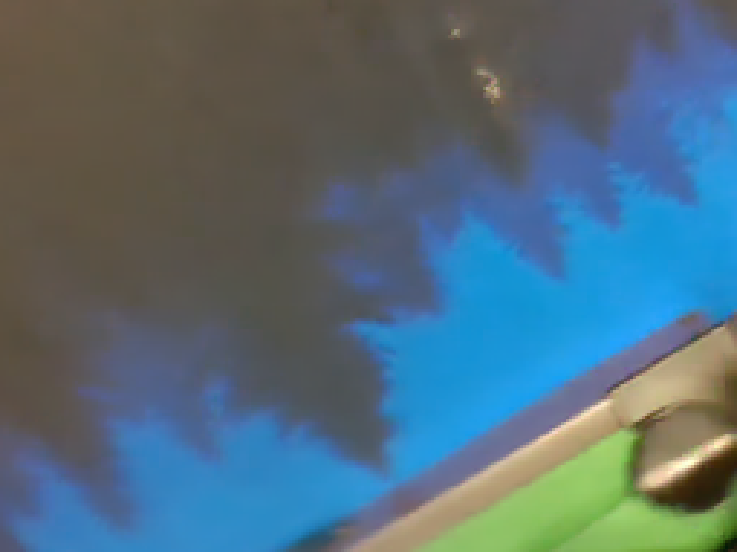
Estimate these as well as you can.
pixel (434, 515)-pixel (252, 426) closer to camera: pixel (434, 515)
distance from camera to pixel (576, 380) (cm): 41
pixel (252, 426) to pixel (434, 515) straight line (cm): 10
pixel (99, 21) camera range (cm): 43
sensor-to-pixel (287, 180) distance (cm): 43
